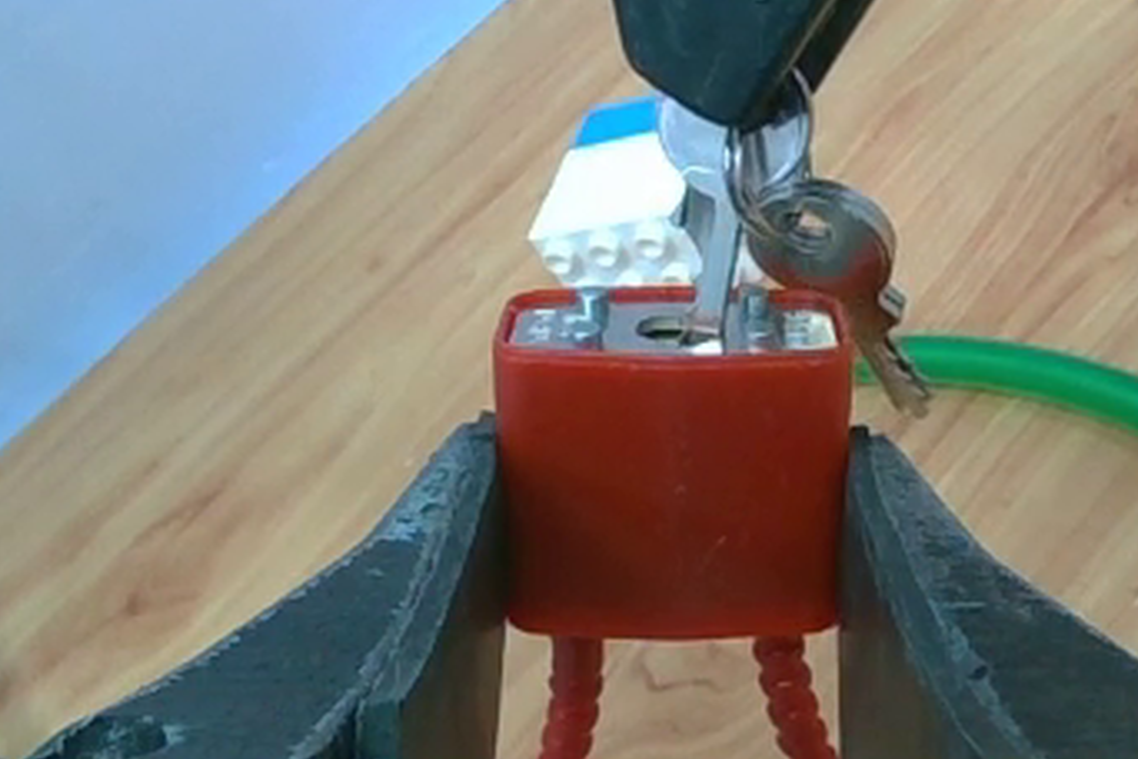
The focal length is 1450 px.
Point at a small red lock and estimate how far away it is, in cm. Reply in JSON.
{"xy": [670, 444], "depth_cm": 13.0}
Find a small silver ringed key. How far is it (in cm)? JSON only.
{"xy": [816, 228], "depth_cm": 13.5}
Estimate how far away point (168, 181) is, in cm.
59.3
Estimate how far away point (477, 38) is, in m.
0.617
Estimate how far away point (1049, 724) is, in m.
0.078
